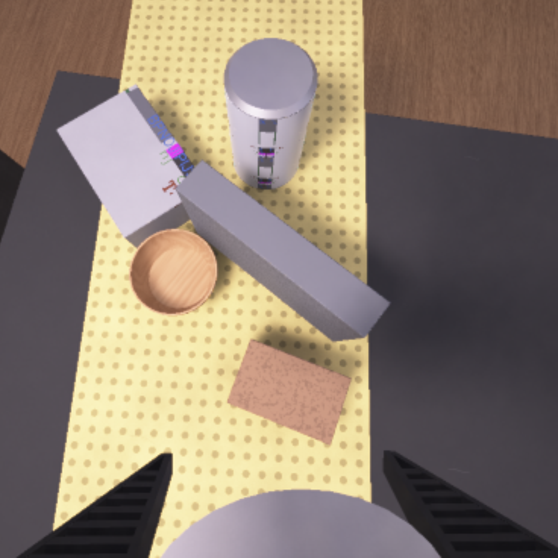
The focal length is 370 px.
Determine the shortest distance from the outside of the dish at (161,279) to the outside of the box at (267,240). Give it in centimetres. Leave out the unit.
0.6
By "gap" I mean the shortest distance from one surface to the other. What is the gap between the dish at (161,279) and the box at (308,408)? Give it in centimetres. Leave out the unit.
5.0
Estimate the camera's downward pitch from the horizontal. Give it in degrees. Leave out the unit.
79
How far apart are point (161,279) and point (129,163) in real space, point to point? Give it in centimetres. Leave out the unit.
10.8
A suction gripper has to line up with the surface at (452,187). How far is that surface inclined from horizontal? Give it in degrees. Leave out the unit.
0
